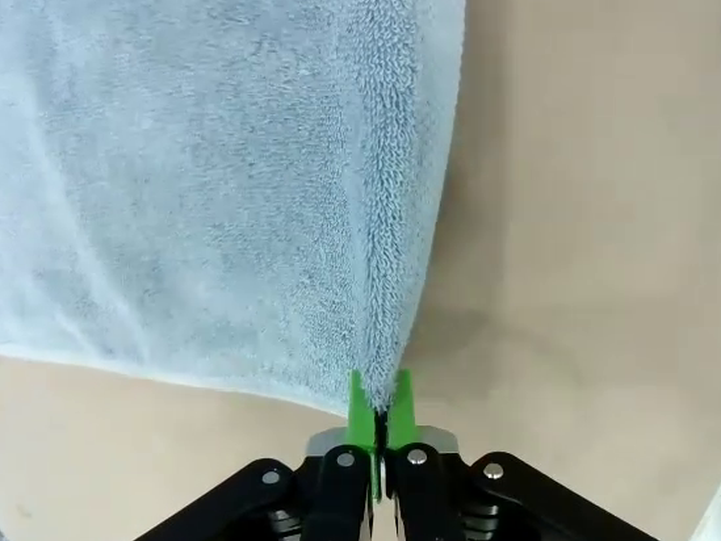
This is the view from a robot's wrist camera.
Q1. How far is the towel seen at (200, 159) from me, looking through this camera?
A1. roughly 158 millimeters

Q2. Please estimate how far the point at (213, 481) lies from the towel seen at (200, 159).
A2. roughly 163 millimeters

Q3. From where this photo was taken, how far away is the point at (93, 8)?
A3. roughly 142 millimeters

